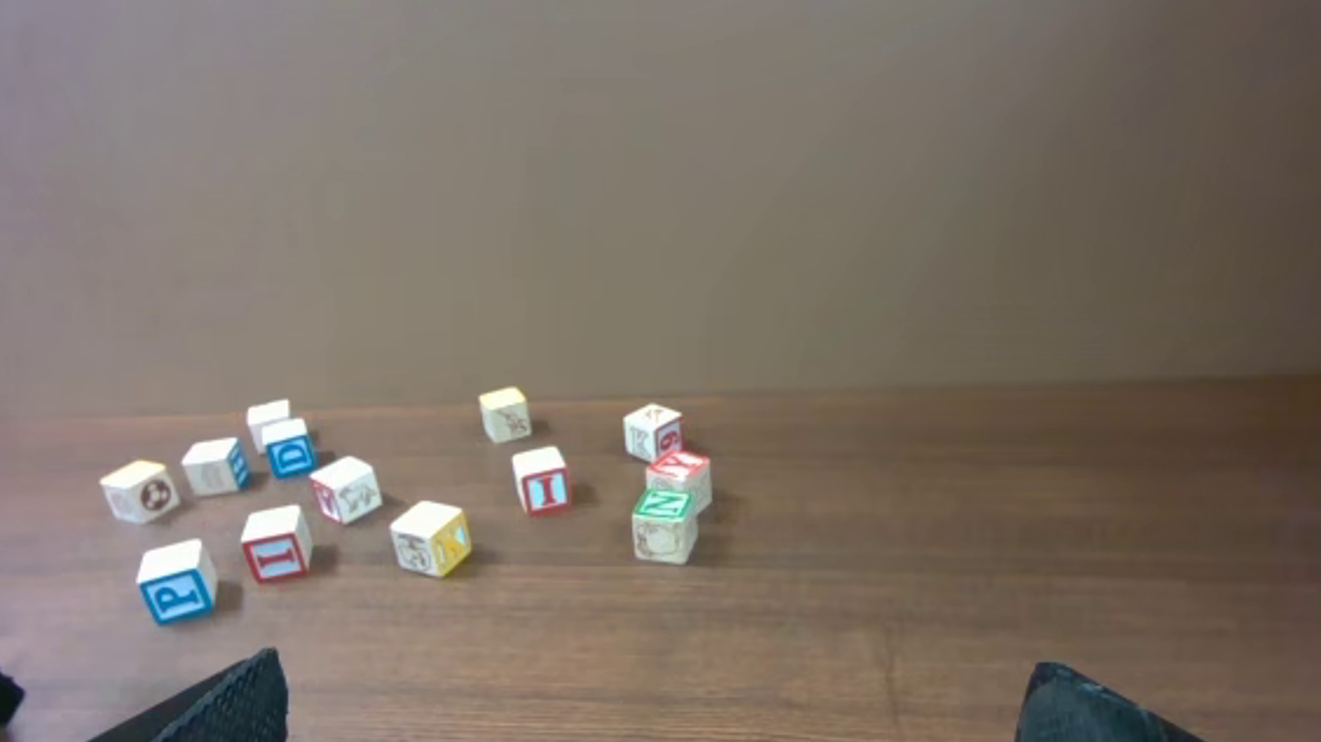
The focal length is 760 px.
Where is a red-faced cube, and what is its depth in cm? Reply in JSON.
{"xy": [544, 483], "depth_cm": 47.8}
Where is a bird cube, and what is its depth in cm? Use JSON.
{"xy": [429, 530], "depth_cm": 42.3}
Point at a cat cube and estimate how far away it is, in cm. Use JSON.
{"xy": [141, 495], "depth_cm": 50.5}
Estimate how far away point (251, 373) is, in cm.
66.1
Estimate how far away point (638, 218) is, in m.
0.57
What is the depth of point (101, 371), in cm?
67.1
